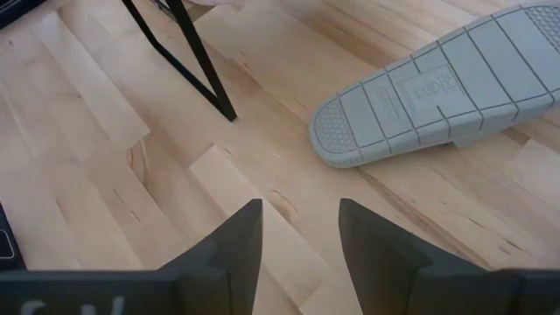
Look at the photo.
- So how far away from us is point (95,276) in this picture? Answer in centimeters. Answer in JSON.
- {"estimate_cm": 3.4}
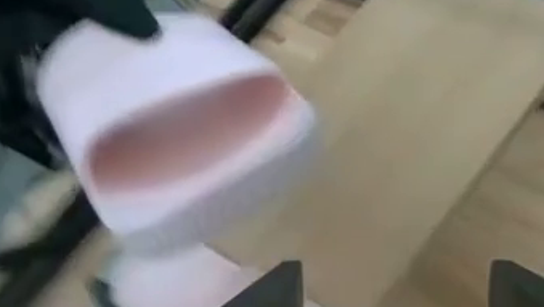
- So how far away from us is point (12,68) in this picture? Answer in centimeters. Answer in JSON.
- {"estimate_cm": 28.1}
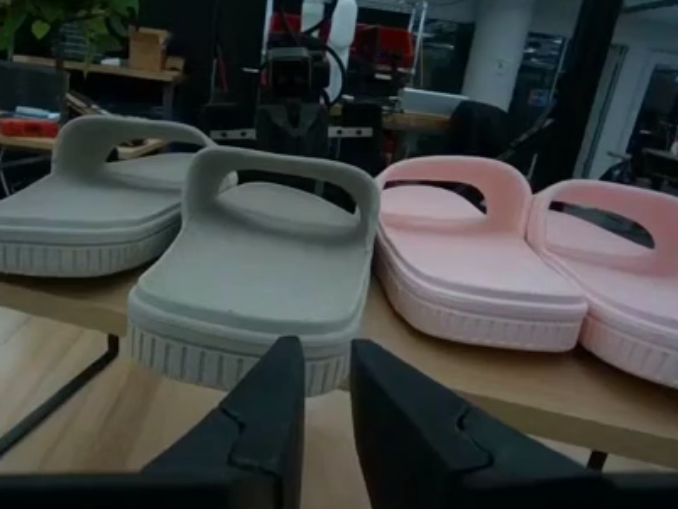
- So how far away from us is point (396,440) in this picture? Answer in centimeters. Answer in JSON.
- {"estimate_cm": 7.5}
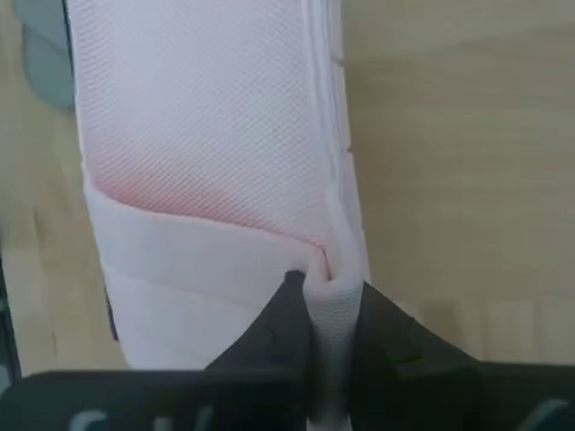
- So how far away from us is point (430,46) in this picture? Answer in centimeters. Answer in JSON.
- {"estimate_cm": 16.3}
